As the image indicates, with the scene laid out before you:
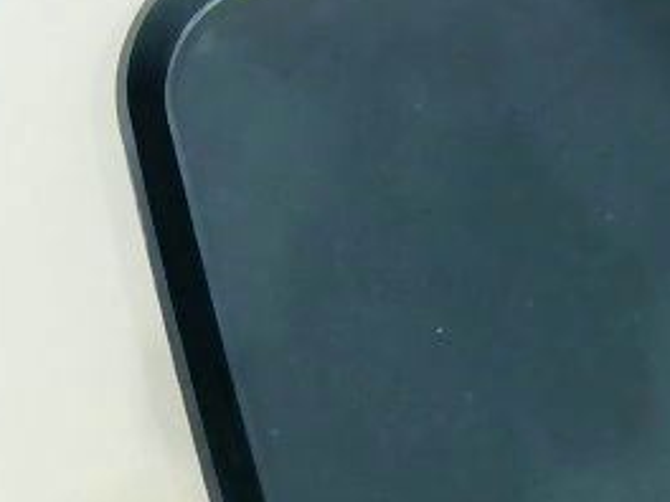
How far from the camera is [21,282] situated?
1.053 ft

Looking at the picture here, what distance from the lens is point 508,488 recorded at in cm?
26.8

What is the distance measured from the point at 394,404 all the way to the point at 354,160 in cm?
8.2

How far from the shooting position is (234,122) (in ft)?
1.037

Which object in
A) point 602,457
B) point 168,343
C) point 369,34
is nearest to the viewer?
point 602,457

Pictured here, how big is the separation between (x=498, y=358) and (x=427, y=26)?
0.387 ft

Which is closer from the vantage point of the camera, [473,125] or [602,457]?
[602,457]

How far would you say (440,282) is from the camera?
0.946 ft

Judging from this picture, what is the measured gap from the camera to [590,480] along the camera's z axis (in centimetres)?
26.4

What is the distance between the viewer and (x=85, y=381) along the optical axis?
307 millimetres

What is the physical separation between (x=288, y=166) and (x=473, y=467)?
116 mm

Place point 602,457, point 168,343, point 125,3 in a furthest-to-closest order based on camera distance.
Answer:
point 125,3, point 168,343, point 602,457

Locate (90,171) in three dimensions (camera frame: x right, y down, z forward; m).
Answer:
(-0.089, -0.030, 0.327)

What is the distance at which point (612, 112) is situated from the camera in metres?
0.293

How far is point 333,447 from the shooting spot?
0.281 meters

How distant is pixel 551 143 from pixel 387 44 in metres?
0.067

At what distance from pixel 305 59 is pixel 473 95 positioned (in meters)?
0.060

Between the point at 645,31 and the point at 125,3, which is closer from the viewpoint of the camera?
the point at 645,31

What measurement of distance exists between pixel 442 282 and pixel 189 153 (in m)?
0.099

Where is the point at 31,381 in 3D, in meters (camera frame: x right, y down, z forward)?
(-0.107, 0.044, 0.311)

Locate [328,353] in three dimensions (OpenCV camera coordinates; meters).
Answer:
(-0.002, 0.032, 0.289)

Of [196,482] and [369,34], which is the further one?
[369,34]

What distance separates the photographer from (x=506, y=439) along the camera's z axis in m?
0.272
